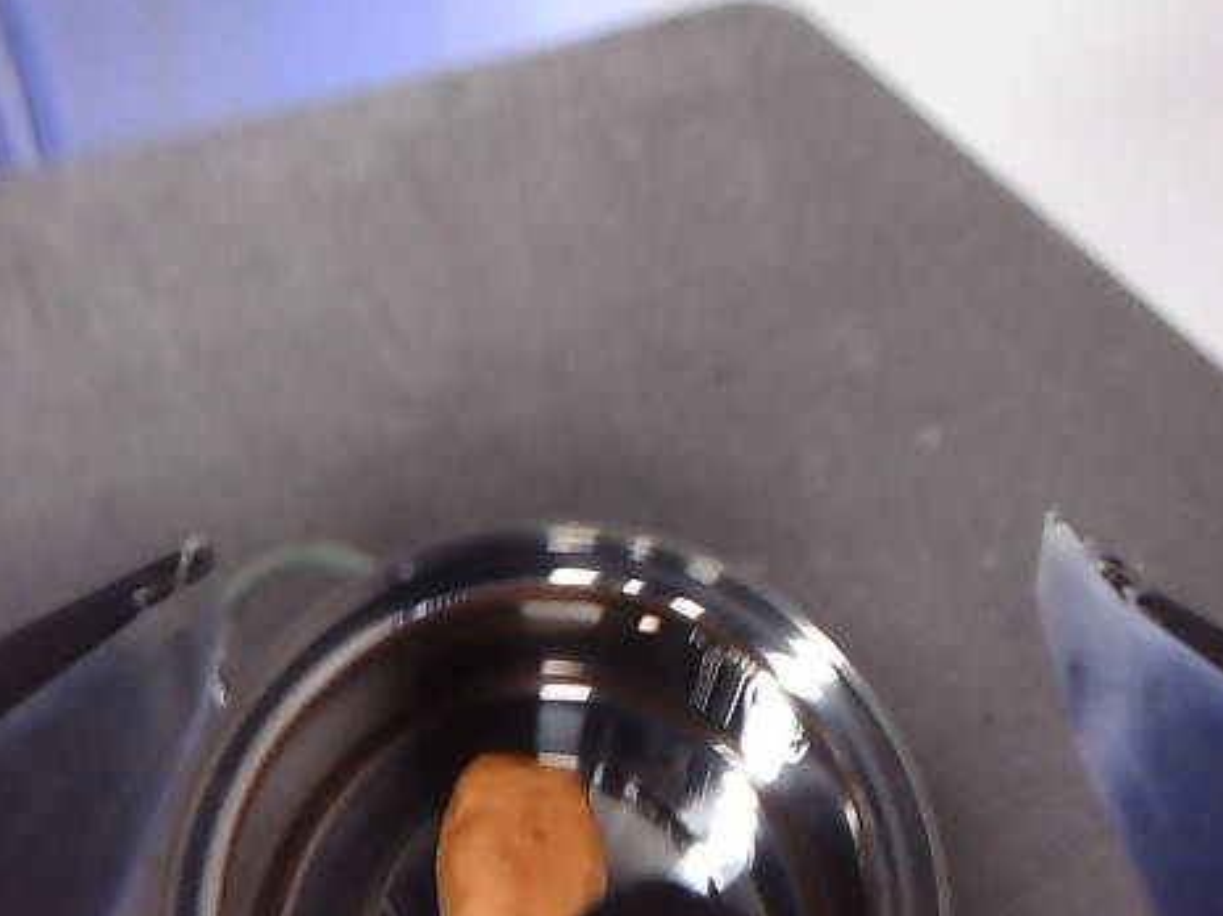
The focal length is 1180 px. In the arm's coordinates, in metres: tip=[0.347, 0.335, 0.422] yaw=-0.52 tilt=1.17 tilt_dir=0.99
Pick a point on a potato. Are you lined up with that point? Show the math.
Potato: pixel (519, 864)
Where the gripper would land if it went straight down: below the image
Offset right in the image ≈ 0.006 m
Offset up in the image ≈ 0.080 m
Image right, in the arm's axes = (cos(yaw), sin(yaw)) = (cos(-0.52), sin(-0.52)) = (0.868, -0.497)
Image up, in the arm's axes = (-sin(yaw), cos(yaw)) = (0.497, 0.868)
Move = offset right × image right + offset up × image up = 0.006 × (0.868, -0.497) + 0.080 × (0.497, 0.868) = (0.045, 0.066) m
New position = tip + move = (0.347, 0.335) + (0.045, 0.066) = (0.392, 0.401) m
Length of the move = √(0.045² + 0.066²) = 0.080 m
Lined up (within 0.02 m)? 0.080 ≥ 0.02, so no
